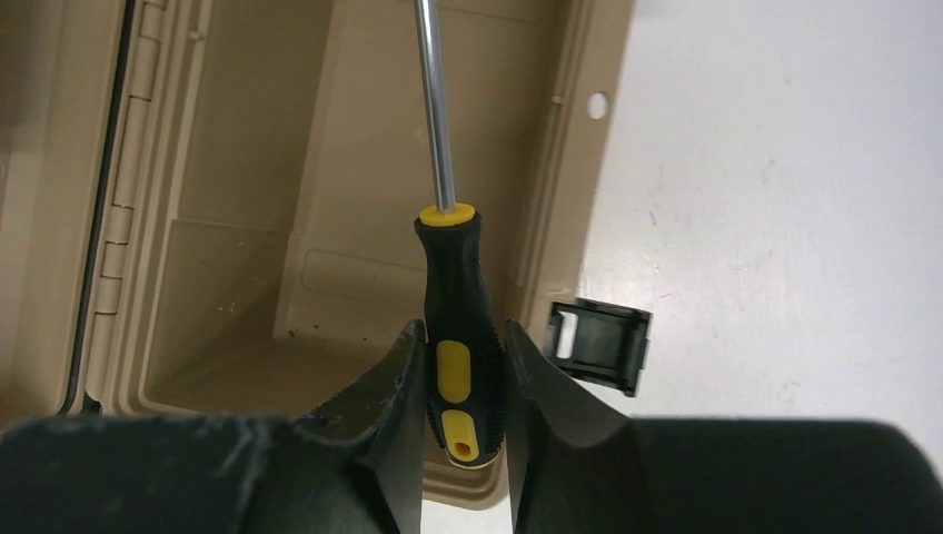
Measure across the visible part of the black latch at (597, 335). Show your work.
Actual size ~ 4.8 cm
Opposite edges: (588, 381), (604, 303)
Apparent size = sqrt((604 - 588)**2 + (381 - 303)**2) = 80 px
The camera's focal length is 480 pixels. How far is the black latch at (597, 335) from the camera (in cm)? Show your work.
Distance from the camera = focal length * actual size / apparent size = 480 * 4.8 / 80 = 28.8 cm
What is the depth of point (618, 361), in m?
0.283
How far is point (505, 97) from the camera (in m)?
0.411
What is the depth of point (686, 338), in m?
0.419
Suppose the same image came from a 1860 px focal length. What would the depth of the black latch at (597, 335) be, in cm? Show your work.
Distance from the camera = focal length * actual size / apparent size = 1860 * 4.8 / 80 = 111.6 cm
